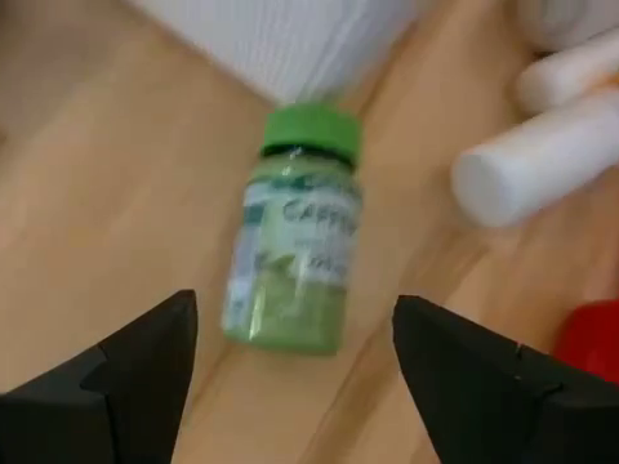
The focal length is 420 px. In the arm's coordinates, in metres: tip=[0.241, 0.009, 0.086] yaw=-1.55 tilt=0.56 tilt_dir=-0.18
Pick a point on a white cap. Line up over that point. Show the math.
White cap: pixel (516, 173)
Spot straight below the gripper: (255, 314)
Offset right in the image: about 0.123 m
Offset up in the image: about 0.066 m
Image right, in the arm's axes = (cos(yaw), sin(yaw)) = (cos(-1.55), sin(-1.55)) = (0.021, -1.000)
Image up, in the arm's axes = (-sin(yaw), cos(yaw)) = (1.000, 0.021)
Move = offset right * image right + offset up * image up = 0.123 * (0.021, -1.000) + 0.066 * (1.000, 0.021) = (0.069, -0.122) m
Target = tip + move = (0.241, 0.009) + (0.069, -0.122) = (0.310, -0.113) m
Length of the move = sqrt(0.069^2 + (-0.122)^2) = 0.140 m
Lined up before moving (within 0.02 m)? 0.140 >= 0.02, so no
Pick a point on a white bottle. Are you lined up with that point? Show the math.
White bottle: pixel (573, 71)
Spot straight below the gripper: (255, 314)
Offset right in the image: about 0.164 m
Offset up in the image: about 0.124 m
Image right, in the arm's axes = (cos(yaw), sin(yaw)) = (cos(-1.55), sin(-1.55)) = (0.021, -1.000)
Image up, in the arm's axes = (-sin(yaw), cos(yaw)) = (1.000, 0.021)
Move = offset right * image right + offset up * image up = 0.164 * (0.021, -1.000) + 0.124 * (1.000, 0.021) = (0.127, -0.161) m
Target = tip + move = (0.241, 0.009) + (0.127, -0.161) = (0.368, -0.152) m
Length of the move = sqrt(0.127^2 + (-0.161)^2) = 0.205 m
Lined up (within 0.02 m)? 0.205 >= 0.02, so no
